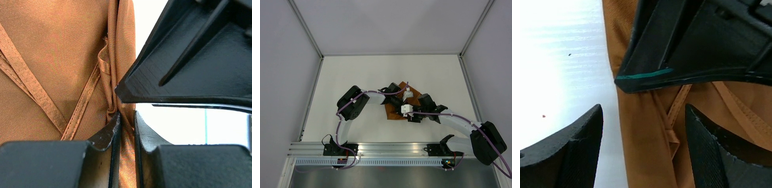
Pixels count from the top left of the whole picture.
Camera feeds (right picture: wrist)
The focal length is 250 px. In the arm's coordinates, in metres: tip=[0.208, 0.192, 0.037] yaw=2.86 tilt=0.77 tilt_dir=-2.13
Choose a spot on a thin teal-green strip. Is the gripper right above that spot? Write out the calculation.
Thin teal-green strip: pixel (644, 75)
Where the gripper would land: (634, 100)
Gap right in the picture: about 0.000 m
Gap up in the picture: about 0.022 m
Picture right, in the arm's axes = (cos(yaw), sin(yaw)) = (cos(2.86), sin(2.86)) = (-0.961, 0.278)
Picture up, in the arm's axes = (-sin(yaw), cos(yaw)) = (-0.278, -0.961)
Move = gap right * picture right + gap up * picture up = 0.000 * (-0.961, 0.278) + 0.022 * (-0.278, -0.961) = (-0.006, -0.021) m
Target = tip + move = (0.208, 0.192) + (-0.006, -0.021) = (0.202, 0.171) m
Distance to move = sqrt((-0.006)^2 + (-0.021)^2) = 0.022 m
Lined up (within 0.02 m)? 0.022 >= 0.02, so no
